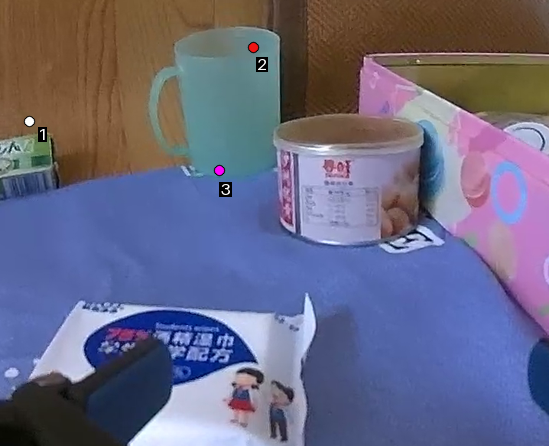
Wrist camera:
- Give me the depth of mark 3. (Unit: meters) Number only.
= 0.420
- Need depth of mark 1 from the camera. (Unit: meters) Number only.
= 0.447
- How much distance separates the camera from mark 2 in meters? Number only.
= 0.420
